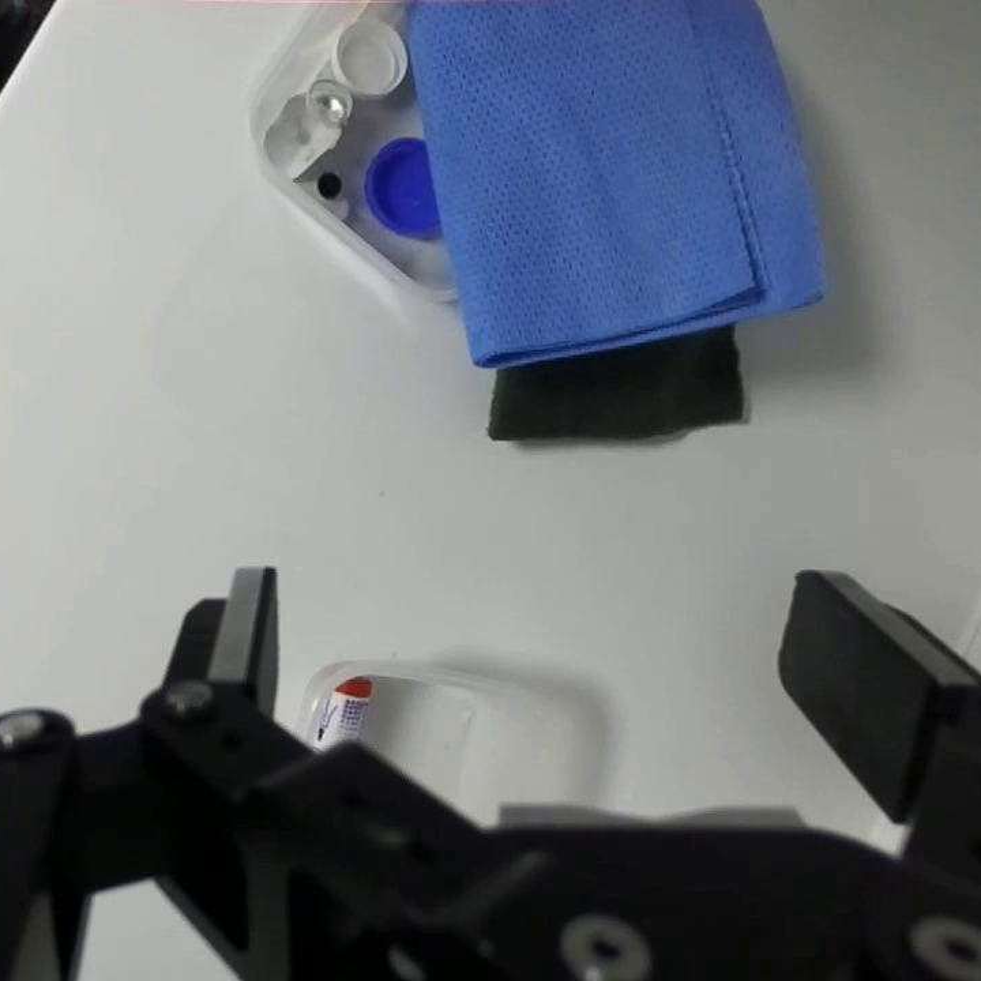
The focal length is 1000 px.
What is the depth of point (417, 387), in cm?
42.9
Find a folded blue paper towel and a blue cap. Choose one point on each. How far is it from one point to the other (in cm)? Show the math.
Folded blue paper towel: pixel (615, 179), depth: about 36.7 cm
Blue cap: pixel (401, 190), depth: about 41.3 cm
Difference across the image: about 7.7 cm
Depth difference = 41.3 - 36.7 = 4.6 cm
Straight-line distance = sqrt(difference across the image^2 + depth difference^2) = sqrt(7.7^2 + 4.6^2) = 9.0 cm
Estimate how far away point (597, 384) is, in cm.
42.7
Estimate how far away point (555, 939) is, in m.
0.073
